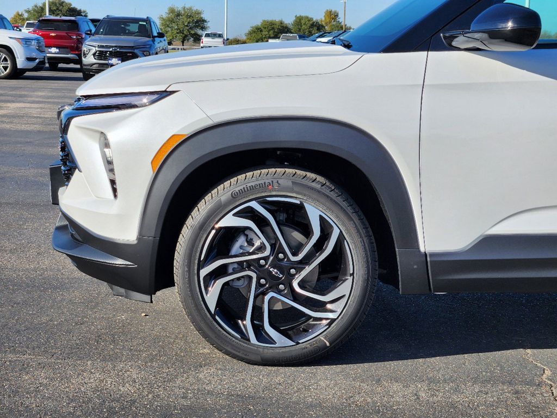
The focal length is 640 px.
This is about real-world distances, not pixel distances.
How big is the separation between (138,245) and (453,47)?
151 cm

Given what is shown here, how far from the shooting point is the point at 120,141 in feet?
8.43

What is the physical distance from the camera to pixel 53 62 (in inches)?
888

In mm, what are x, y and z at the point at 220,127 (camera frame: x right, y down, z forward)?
(-234, -328, 2564)

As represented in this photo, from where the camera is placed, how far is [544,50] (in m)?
2.58

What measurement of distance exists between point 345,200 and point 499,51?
2.77 feet

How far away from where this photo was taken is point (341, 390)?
2.63 metres

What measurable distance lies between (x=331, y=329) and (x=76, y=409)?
1.07 meters

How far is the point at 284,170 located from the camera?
2664mm

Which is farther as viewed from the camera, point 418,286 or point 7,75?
point 7,75

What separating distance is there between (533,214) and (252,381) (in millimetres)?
1342

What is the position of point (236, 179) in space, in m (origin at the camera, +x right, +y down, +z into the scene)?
(-0.18, -0.12, 2.67)

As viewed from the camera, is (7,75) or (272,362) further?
(7,75)

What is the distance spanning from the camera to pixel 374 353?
296cm

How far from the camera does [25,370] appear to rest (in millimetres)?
2701

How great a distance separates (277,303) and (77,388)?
2.90 feet

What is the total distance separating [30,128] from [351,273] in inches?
325

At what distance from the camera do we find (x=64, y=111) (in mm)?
2916

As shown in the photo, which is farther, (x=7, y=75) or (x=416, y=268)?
(x=7, y=75)

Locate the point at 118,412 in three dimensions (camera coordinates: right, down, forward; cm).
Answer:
(-61, 77, 243)

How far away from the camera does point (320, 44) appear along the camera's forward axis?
3.03 m
